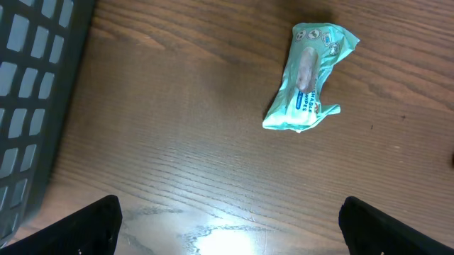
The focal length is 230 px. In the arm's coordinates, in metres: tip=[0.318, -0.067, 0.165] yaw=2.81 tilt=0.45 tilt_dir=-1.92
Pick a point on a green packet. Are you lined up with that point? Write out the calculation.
Green packet: pixel (323, 42)
Going straight down, the gripper lands at: (226, 155)
Gap right in the picture ~ 0.093 m
Gap up in the picture ~ 0.118 m
Picture right, in the arm's axes = (cos(yaw), sin(yaw)) = (cos(2.81), sin(2.81)) = (-0.946, 0.326)
Picture up, in the arm's axes = (-sin(yaw), cos(yaw)) = (-0.326, -0.946)
Move = gap right * picture right + gap up * picture up = 0.093 * (-0.946, 0.326) + 0.118 * (-0.326, -0.946) = (-0.126, -0.081) m
Goal = tip + move = (0.318, -0.067) + (-0.126, -0.081) = (0.192, -0.148) m
Length of the move = sqrt((-0.126)**2 + (-0.081)**2) = 0.150 m
Lined up (within 0.02 m)? 0.150 >= 0.02, so no
